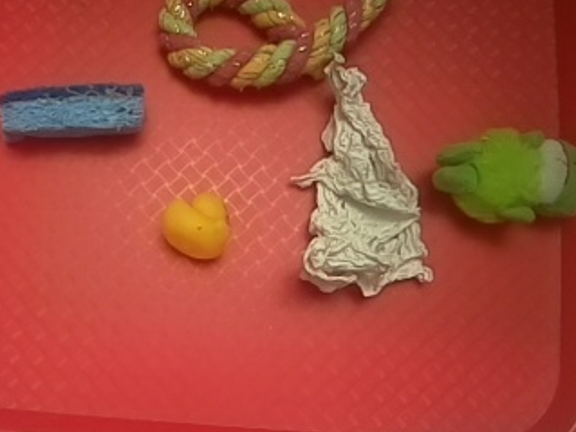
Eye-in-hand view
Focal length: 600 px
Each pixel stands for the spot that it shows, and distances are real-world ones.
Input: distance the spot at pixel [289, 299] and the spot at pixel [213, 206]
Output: 2.3 inches
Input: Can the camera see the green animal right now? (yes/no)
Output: yes
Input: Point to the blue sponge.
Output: [71, 112]
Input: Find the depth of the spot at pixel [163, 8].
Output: 12.1 inches
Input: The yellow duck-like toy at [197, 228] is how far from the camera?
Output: 10.9 inches
